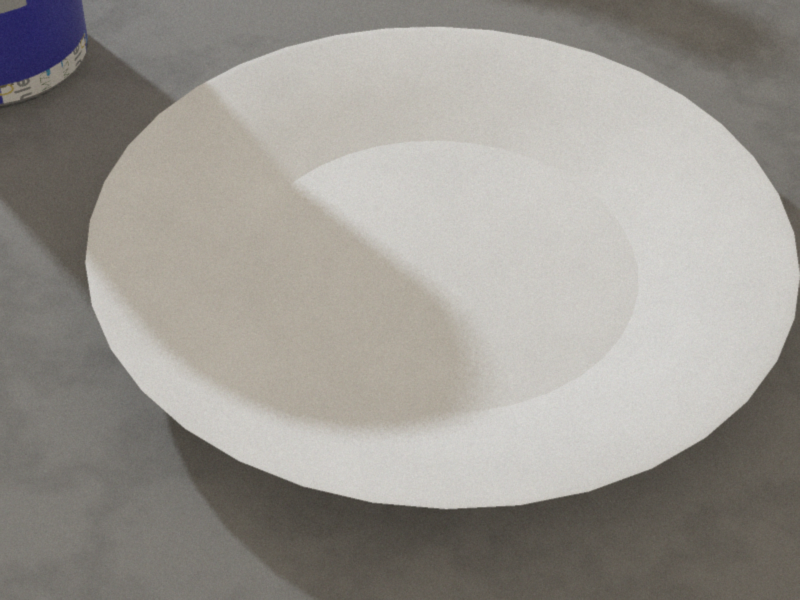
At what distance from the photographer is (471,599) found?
40.4cm

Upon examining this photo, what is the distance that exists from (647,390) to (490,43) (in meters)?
0.17

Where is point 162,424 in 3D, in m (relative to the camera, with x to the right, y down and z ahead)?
(-0.071, 0.037, 0.447)

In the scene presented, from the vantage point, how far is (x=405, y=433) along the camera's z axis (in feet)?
1.43

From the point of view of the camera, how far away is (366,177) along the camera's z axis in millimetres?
525

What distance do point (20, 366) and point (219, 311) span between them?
64 mm

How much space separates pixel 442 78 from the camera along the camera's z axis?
21.76 inches

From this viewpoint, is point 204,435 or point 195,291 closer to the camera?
point 204,435

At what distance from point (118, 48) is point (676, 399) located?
10.83 inches

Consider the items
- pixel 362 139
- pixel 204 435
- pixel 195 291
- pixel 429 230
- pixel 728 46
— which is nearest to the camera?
pixel 204 435

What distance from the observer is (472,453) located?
42.5cm

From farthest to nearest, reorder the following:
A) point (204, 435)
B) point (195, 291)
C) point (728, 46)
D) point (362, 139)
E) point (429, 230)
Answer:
point (728, 46)
point (362, 139)
point (429, 230)
point (195, 291)
point (204, 435)

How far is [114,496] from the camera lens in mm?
428

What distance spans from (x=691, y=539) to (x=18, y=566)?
0.617 ft

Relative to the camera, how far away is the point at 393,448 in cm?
42.7

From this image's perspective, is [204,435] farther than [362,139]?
No

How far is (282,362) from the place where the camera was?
45.9cm

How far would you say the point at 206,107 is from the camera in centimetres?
53.0

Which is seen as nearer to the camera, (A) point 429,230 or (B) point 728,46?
(A) point 429,230

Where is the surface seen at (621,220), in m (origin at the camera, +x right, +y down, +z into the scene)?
(0.076, -0.027, 0.510)

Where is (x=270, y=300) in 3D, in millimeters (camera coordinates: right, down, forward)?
(-42, 0, 480)

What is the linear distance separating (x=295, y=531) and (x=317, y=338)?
2.84 inches

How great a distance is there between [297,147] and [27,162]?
98 mm
